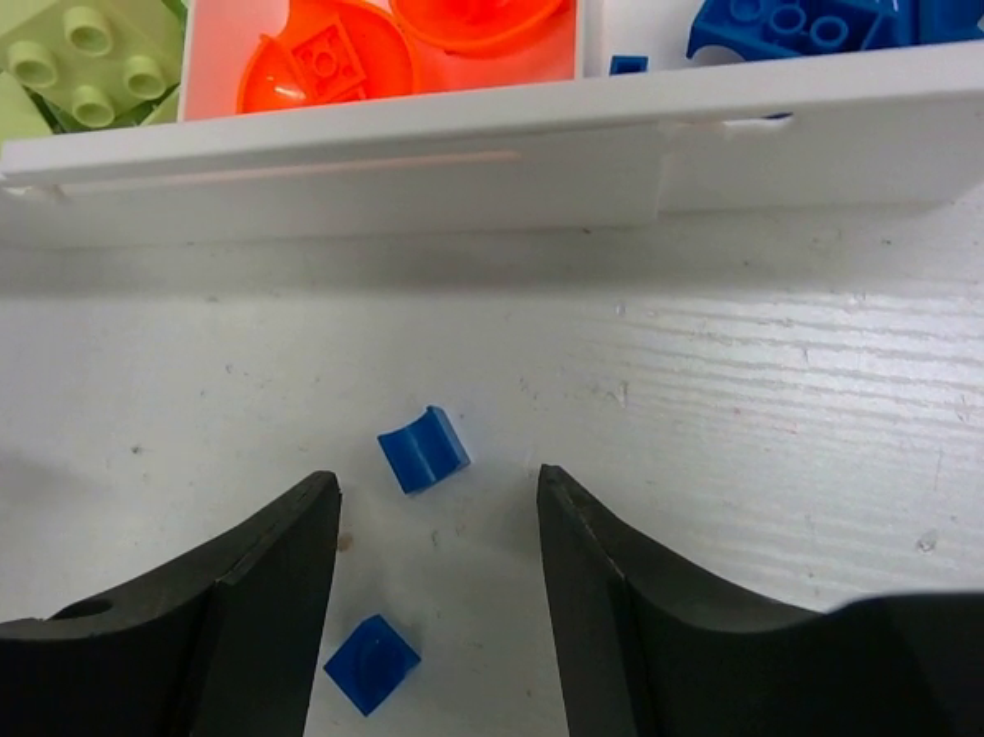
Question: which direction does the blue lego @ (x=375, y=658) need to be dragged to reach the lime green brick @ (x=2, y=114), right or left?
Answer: Left

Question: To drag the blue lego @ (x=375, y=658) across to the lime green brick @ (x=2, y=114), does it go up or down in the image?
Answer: Up

